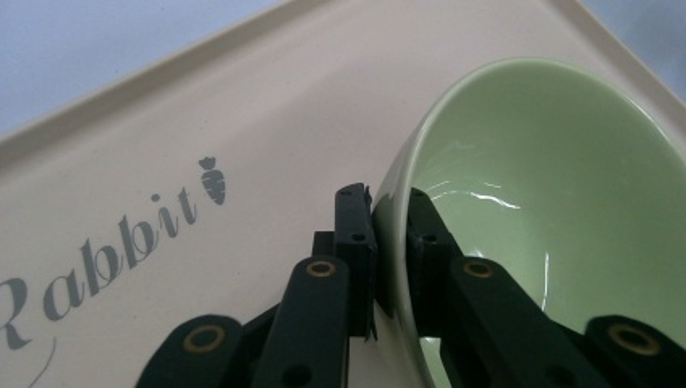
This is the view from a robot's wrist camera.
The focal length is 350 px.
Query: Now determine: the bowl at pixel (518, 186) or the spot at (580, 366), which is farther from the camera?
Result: the bowl at pixel (518, 186)
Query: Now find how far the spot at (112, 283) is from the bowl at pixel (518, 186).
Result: 15.2 centimetres
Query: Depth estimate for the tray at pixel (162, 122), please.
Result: 13.9 centimetres
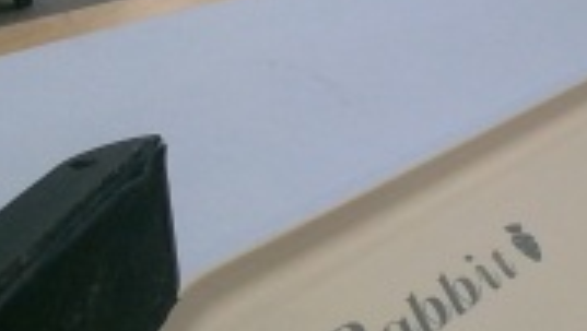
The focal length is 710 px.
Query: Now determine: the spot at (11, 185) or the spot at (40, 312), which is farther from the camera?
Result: the spot at (11, 185)
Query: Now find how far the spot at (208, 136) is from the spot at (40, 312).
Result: 24.5 centimetres
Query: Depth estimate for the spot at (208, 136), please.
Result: 31.5 centimetres
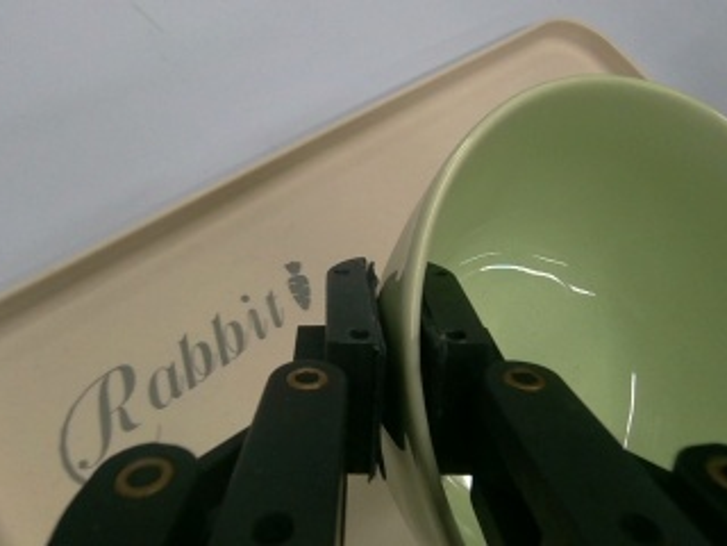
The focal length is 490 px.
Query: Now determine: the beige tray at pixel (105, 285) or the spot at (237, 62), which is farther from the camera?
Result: the spot at (237, 62)
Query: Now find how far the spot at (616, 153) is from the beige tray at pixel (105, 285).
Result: 15.8 centimetres
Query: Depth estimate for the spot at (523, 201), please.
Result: 12.3 centimetres
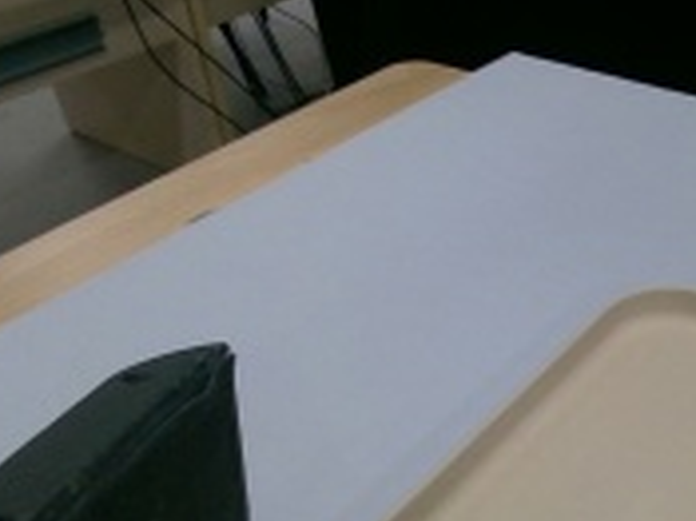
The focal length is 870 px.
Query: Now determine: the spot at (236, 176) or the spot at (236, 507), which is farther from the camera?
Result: the spot at (236, 176)
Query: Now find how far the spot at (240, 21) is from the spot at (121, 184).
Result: 39.4 centimetres
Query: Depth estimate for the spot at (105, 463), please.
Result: 7.4 centimetres
